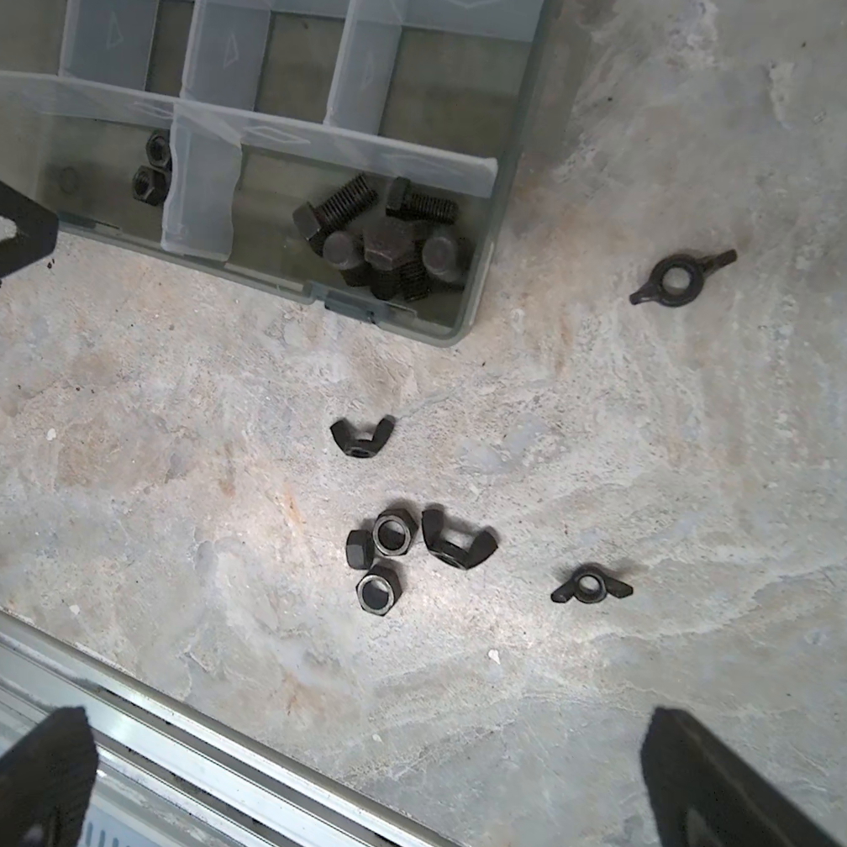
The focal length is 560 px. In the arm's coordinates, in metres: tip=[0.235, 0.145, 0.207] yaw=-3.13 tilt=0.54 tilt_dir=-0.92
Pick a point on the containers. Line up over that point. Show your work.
Containers: pixel (283, 40)
Where the gripper would land: (507, 497)
Gap right in the picture ≈ -0.121 m
Gap up in the picture ≈ 0.226 m
Picture right, in the arm's axes = (cos(yaw), sin(yaw)) = (cos(-3.13), sin(-3.13)) = (-1.000, -0.012)
Picture up, in the arm's axes = (-sin(yaw), cos(yaw)) = (0.012, -1.000)
Move = gap right × picture right + gap up × picture up = -0.121 × (-1.000, -0.012) + 0.226 × (0.012, -1.000) = (0.124, -0.225) m
Goal = tip + move = (0.235, 0.145) + (0.124, -0.225) = (0.359, -0.080) m
Distance to move = √(0.124² + (-0.225)²) = 0.257 m
Lined up to begin with (within 0.02 m)? 0.257 ≥ 0.02, so no
